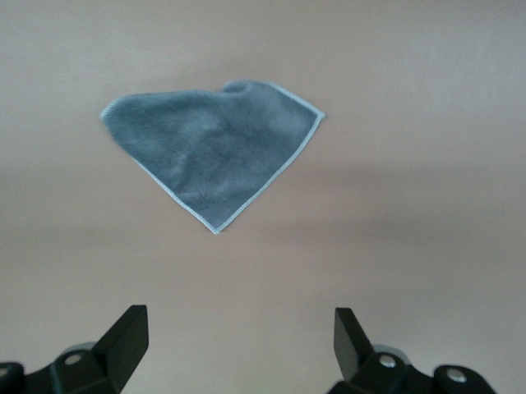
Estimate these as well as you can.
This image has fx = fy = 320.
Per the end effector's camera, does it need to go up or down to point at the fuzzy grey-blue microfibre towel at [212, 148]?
up

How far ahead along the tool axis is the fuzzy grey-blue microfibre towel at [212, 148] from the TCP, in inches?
11.9

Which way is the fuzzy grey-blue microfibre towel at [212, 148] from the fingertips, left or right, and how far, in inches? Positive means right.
-2.4

